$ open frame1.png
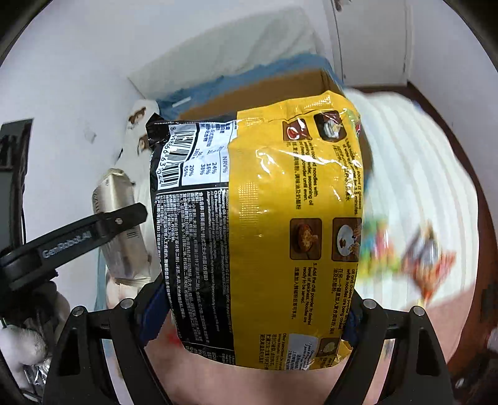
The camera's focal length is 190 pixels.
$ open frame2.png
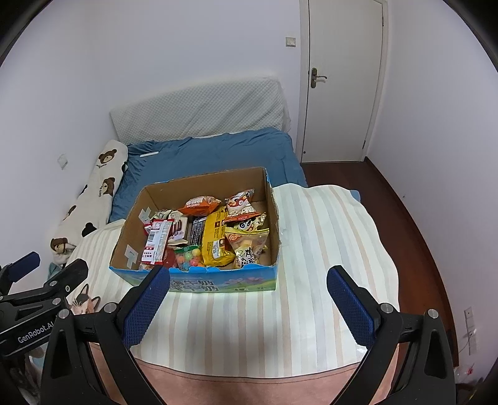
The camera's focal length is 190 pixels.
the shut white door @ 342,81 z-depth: 50.5 in
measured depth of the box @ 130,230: 16.2 in
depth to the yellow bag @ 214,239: 16.8 in
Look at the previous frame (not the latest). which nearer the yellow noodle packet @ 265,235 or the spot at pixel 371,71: the yellow noodle packet @ 265,235
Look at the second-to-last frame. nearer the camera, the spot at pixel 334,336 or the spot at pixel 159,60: the spot at pixel 334,336
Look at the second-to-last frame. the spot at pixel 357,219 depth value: 2.5 in
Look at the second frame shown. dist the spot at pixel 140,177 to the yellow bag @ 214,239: 41.8 in
